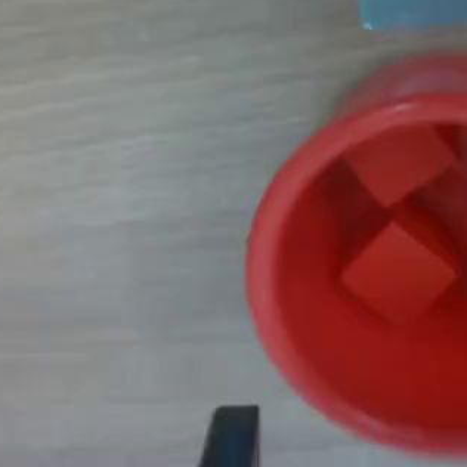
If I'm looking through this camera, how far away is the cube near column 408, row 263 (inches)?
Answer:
Roughly 10.3 in.
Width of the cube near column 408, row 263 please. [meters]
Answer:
About 0.032 m across.
